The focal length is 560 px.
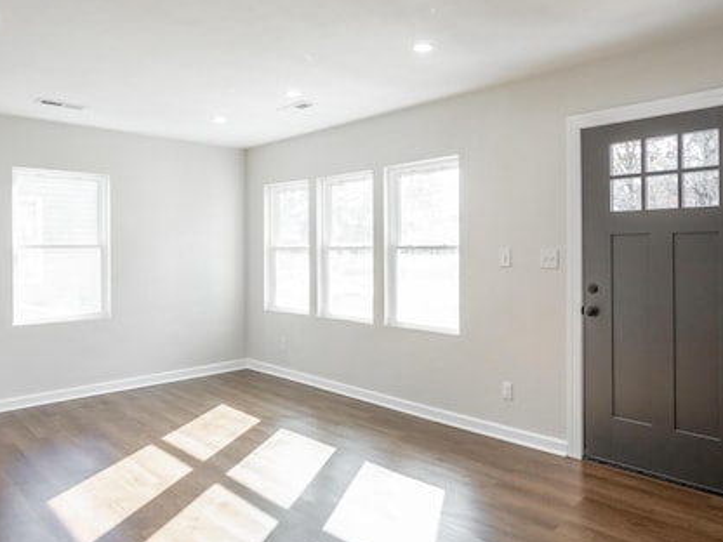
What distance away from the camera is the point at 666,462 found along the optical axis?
3286 millimetres

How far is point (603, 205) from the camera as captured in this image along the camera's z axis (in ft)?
11.4

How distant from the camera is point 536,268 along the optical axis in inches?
151

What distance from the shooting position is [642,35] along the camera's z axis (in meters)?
3.06

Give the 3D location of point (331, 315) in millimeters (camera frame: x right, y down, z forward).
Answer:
(-298, 432, 5611)

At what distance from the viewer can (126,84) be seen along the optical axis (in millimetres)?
4001

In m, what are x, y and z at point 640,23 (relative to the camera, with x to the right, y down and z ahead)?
(1.50, -1.33, 2.90)

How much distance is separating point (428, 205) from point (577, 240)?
1.42 metres

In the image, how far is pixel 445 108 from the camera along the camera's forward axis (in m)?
4.39

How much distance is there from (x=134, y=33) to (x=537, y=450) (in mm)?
3611

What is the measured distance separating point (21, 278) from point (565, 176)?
185 inches

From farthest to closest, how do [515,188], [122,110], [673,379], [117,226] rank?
[117,226]
[122,110]
[515,188]
[673,379]

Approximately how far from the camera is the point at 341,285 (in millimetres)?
5538

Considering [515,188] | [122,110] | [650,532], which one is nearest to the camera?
[650,532]

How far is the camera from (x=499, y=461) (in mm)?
3660

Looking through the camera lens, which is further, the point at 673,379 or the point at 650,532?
the point at 673,379

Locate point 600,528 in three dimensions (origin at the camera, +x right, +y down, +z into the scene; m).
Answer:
(1.17, 1.25, 2.77)

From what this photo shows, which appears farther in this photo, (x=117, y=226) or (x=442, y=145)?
(x=117, y=226)

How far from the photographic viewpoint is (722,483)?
307cm

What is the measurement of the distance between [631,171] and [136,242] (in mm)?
4628

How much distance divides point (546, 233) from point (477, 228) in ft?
1.91

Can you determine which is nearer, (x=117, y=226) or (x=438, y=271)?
(x=438, y=271)

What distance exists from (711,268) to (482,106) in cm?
192
